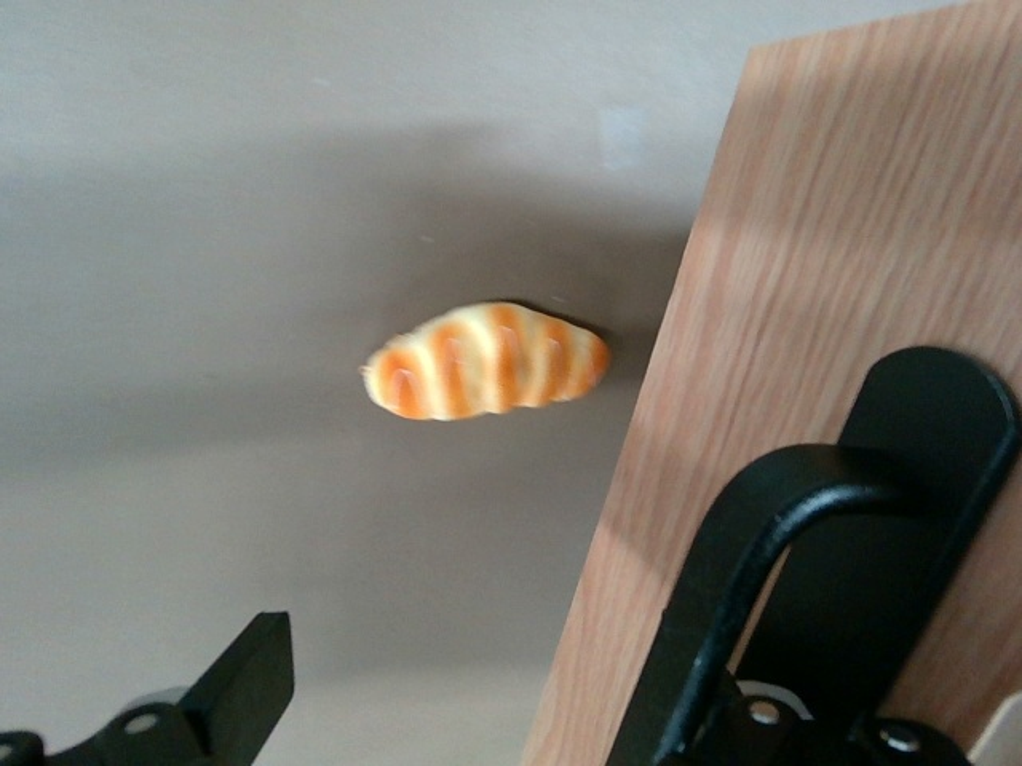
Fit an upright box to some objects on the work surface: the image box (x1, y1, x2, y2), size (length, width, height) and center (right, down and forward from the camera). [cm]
- toy bread loaf: [361, 302, 610, 420], [13.3, 5.7, 3.7], [-1.2, -1.6, 34.2] cm

